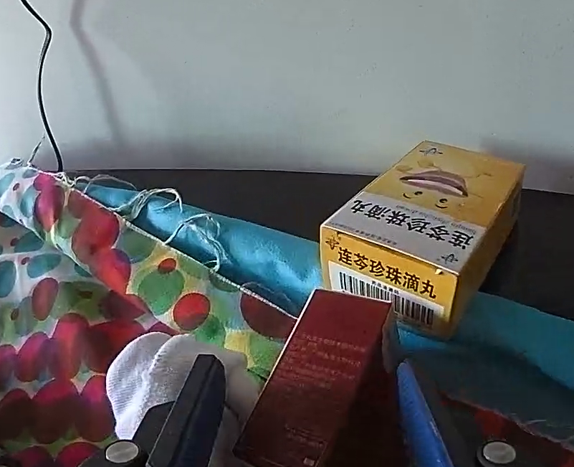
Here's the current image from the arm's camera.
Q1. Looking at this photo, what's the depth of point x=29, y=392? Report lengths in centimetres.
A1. 18.4

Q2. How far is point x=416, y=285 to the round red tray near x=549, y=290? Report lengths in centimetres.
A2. Not in view

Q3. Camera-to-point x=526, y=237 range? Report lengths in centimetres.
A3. 17.8

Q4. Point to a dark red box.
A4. x=324, y=399

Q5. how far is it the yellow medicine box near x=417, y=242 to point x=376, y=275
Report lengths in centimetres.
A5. 1.7

